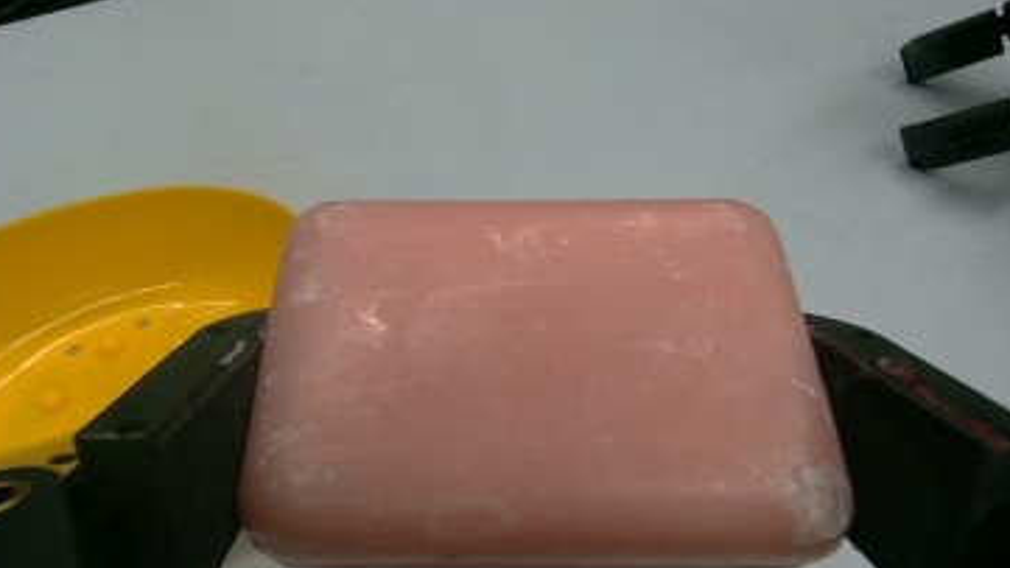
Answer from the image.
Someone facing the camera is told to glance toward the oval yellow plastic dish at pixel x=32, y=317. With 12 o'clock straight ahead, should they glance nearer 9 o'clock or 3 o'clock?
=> 3 o'clock
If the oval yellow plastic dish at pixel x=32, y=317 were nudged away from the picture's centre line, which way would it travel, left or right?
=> left
